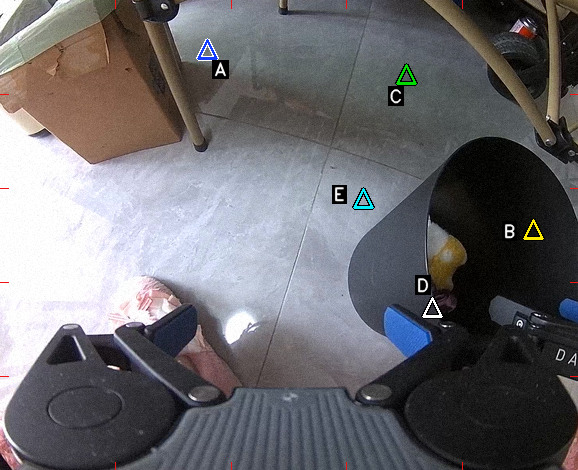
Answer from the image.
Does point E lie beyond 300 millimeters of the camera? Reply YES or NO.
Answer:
YES
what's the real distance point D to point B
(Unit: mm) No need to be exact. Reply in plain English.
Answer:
I'd say 218 millimeters.
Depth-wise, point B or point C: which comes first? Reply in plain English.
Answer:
Closer: point B
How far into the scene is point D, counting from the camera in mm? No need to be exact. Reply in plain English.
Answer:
Roughly 174 millimeters from the viewpoint.
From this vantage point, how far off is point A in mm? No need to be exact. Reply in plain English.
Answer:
Roughly 539 millimeters.
